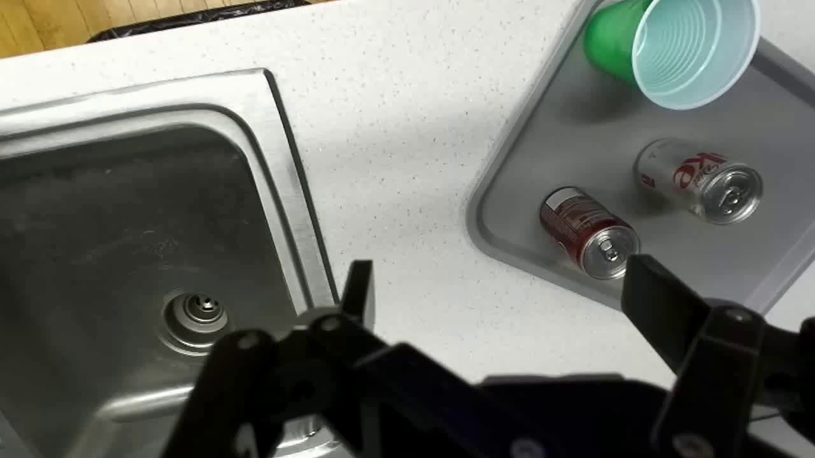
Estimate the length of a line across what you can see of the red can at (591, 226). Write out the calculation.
True size ≈ 5.3 cm
Opposite edges: (569, 256), (605, 208)
Size in pixels = √((605 − 569)² + (256 − 208)²) = 60 px
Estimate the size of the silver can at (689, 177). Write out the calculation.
True size ≈ 11.8 cm
Opposite edges: (638, 157), (757, 205)
Size in pixels = √((757 − 638)² + (205 − 157)²) = 128 px
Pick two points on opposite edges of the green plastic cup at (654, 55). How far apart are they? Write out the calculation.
True size ≈ 12.9 cm
Opposite edges: (586, 55), (752, 55)
Size in pixels = 752 − 586 = 166 px
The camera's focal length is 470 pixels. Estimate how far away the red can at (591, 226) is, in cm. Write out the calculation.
Distance = focal length × true size ÷ size in pixels = 470 × 5.3 ÷ 60 = 41.5 cm
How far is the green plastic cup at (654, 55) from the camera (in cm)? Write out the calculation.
Distance = focal length × true size ÷ size in pixels = 470 × 12.9 ÷ 166 = 36.5 cm
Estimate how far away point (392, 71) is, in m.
0.429
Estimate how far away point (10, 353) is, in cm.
60.2
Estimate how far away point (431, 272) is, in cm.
51.5
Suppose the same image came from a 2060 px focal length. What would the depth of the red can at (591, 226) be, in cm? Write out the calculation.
Distance = focal length × true size ÷ size in pixels = 2060 × 5.3 ÷ 60 = 182.0 cm
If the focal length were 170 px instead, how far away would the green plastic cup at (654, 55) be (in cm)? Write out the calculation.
Distance = focal length × true size ÷ size in pixels = 170 × 12.9 ÷ 166 = 13.2 cm
